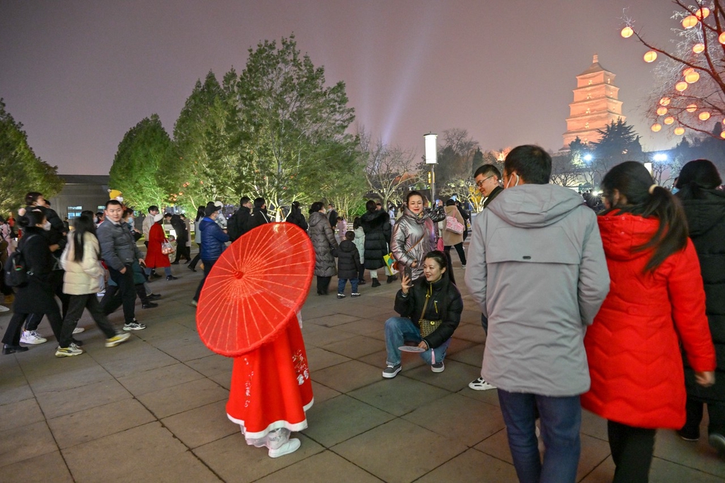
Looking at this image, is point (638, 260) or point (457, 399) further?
point (457, 399)

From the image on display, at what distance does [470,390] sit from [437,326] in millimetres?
666

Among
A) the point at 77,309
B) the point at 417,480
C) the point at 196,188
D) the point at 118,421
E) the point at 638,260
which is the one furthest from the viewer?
the point at 196,188

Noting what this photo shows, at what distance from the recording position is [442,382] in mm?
4410

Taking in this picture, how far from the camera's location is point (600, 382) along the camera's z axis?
2238 mm

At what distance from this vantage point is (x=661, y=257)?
2.13 metres

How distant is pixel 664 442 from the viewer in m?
3.12

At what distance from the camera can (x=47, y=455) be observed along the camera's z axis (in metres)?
3.37

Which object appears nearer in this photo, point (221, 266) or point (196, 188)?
point (221, 266)

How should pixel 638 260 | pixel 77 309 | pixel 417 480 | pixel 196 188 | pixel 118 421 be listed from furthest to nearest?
pixel 196 188 > pixel 77 309 > pixel 118 421 > pixel 417 480 > pixel 638 260

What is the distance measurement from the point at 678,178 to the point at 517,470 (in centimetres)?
216

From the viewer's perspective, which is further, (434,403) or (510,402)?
(434,403)

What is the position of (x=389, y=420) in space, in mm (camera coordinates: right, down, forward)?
(203, 1365, 3658)

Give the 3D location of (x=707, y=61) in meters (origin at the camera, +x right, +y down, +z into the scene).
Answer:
(8.23, -4.30, 11.42)

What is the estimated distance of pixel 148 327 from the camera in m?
7.15

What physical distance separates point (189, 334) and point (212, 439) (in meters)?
3.39

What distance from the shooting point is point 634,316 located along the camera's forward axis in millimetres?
2186

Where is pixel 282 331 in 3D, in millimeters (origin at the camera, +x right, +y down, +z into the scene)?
(-486, 542, 2898)

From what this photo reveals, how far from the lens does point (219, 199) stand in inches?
1121

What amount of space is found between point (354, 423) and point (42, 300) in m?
4.38

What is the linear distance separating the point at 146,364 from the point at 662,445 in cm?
491

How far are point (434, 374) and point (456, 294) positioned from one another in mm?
799

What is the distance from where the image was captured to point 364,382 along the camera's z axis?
450cm
